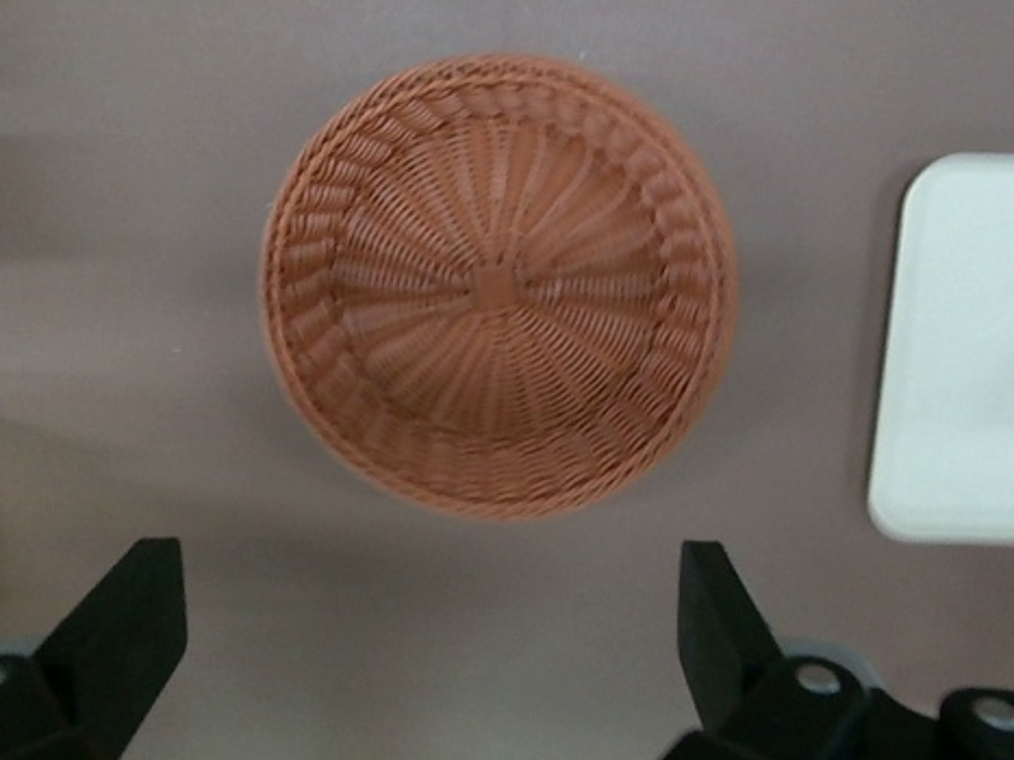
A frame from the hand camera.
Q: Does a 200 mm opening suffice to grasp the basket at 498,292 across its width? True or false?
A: False.
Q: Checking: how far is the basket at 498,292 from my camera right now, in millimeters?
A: Its depth is about 557 mm.
